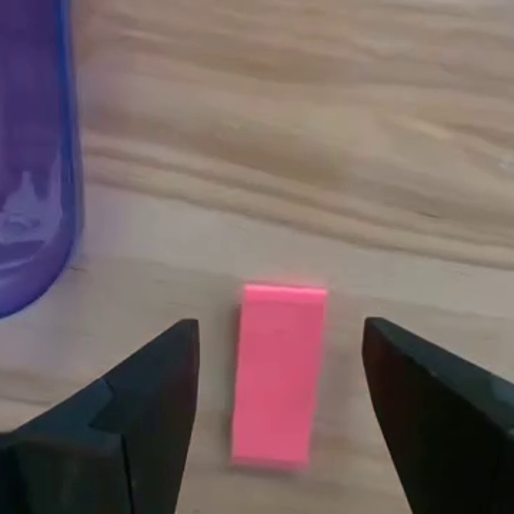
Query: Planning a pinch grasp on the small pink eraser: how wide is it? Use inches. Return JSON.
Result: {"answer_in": 0.8}
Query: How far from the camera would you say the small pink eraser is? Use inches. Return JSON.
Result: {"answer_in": 4.5}
